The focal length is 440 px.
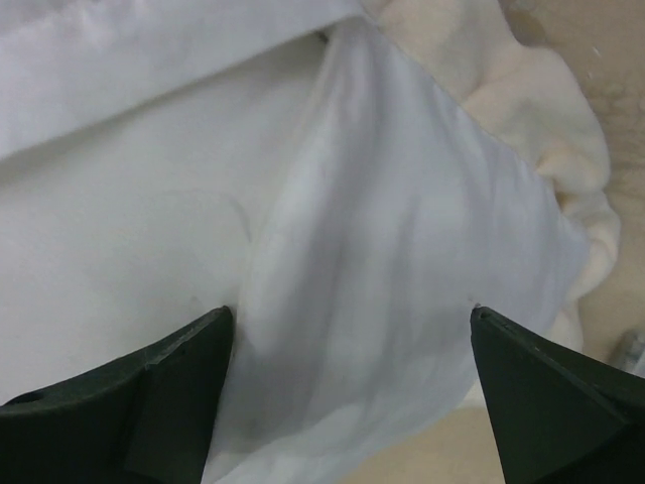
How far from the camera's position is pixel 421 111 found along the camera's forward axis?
0.495 ft

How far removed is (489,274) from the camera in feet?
0.581

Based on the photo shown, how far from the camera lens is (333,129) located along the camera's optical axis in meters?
0.133

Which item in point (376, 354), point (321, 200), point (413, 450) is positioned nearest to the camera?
point (321, 200)

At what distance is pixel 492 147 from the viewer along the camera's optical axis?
0.167 meters

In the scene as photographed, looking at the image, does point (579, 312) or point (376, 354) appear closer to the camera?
point (376, 354)

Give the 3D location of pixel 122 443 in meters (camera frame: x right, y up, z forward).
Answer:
(-0.036, -0.036, 0.081)

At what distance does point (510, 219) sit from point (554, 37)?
13.6 cm

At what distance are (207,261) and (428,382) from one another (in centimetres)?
10.4

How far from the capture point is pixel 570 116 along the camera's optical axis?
172 millimetres

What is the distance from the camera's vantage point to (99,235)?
136 millimetres

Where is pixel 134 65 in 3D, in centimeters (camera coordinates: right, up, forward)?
(-5.0, 4.8, 12.2)

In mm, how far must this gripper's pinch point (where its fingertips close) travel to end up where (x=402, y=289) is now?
25

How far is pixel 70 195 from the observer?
132 mm

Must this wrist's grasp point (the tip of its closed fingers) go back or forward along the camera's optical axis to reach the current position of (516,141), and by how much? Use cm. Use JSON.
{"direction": "forward", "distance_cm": 2.7}

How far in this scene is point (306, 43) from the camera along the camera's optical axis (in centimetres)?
14.1

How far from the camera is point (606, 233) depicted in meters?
0.227

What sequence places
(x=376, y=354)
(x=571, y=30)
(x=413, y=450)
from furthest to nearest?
(x=413, y=450), (x=571, y=30), (x=376, y=354)

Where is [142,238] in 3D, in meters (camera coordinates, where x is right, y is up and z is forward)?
(-0.055, 0.001, 0.138)

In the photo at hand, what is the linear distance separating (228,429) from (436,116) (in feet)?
0.421

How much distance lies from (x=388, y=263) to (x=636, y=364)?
18.6cm

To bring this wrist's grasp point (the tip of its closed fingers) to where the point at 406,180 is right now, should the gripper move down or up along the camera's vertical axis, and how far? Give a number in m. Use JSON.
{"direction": "up", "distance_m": 0.050}

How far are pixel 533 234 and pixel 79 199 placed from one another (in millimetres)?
171

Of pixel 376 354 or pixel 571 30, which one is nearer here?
pixel 376 354

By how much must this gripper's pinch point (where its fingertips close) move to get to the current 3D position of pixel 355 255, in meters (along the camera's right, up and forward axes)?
(0.001, 0.024, 0.000)

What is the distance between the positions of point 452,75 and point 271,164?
0.078m

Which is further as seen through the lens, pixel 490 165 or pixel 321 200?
pixel 490 165
